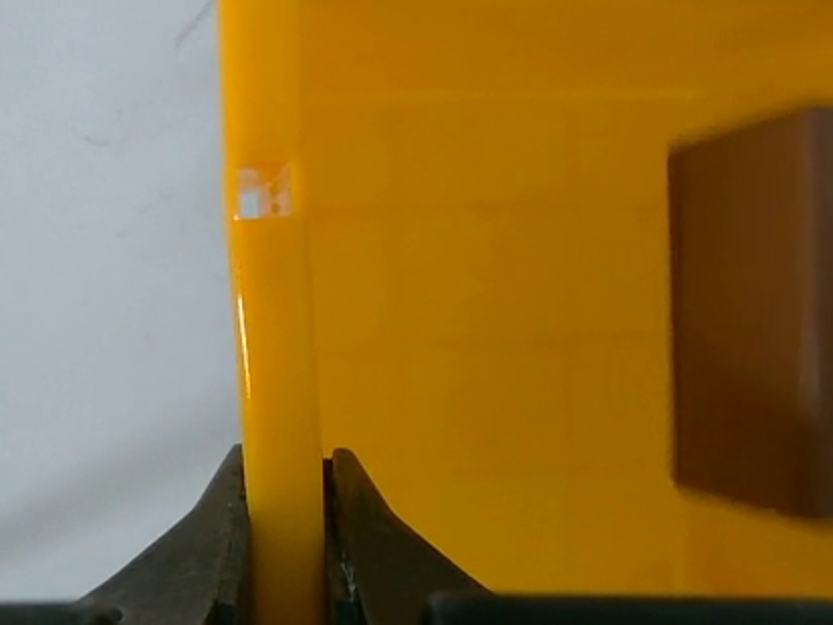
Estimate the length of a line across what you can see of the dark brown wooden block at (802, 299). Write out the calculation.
Physical size ≈ 7.4 cm
Opposite edges: (802, 111), (802, 515)
Apparent size = 515 − 111 = 404 px
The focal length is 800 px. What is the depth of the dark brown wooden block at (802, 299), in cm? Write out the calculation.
Distance from the camera = focal length × physical size ÷ apparent size = 800 × 7.4 ÷ 404 = 14.7 cm
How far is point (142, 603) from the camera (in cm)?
7.7
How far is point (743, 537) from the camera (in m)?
0.180
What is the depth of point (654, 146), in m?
0.176
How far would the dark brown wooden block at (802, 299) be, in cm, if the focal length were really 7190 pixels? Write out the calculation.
Distance from the camera = focal length × physical size ÷ apparent size = 7190 × 7.4 ÷ 404 = 131.7 cm
